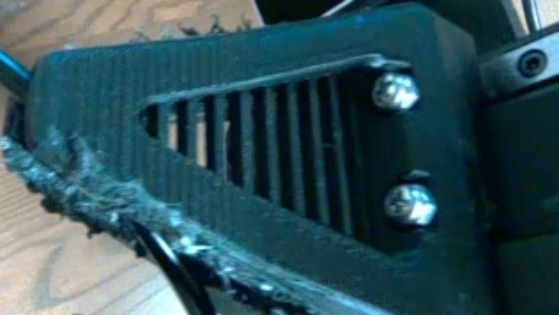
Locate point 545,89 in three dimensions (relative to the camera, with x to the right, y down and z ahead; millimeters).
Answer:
(47, -12, 110)

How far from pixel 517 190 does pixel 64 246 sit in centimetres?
46.0

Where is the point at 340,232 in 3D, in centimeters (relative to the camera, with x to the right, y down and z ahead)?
(0.9, 1.1, 9.0)

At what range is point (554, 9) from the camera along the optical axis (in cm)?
75.6

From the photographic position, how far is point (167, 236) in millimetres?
81

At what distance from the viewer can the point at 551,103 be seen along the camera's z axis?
108 mm

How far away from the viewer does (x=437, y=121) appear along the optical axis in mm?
105

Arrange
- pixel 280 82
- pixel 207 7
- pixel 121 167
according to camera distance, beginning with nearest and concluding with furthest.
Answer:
pixel 121 167 < pixel 280 82 < pixel 207 7

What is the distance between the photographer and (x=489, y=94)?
12.1cm

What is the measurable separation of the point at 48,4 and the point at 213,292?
532 millimetres

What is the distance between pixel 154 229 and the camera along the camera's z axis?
0.081 metres

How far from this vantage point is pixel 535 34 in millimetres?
123

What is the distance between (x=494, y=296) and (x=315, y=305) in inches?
1.16

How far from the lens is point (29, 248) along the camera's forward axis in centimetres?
46.6

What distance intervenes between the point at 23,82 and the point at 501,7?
114 millimetres

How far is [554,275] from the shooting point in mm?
94

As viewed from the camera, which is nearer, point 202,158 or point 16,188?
point 202,158

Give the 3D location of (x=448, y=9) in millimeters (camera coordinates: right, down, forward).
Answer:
(41, -37, 150)

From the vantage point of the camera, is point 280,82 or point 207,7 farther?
point 207,7

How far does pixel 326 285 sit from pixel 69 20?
55.2 centimetres

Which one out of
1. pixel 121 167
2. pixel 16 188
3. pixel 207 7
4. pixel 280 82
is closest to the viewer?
pixel 121 167

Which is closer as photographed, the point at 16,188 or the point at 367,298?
the point at 367,298

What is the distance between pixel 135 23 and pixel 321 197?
0.605 meters
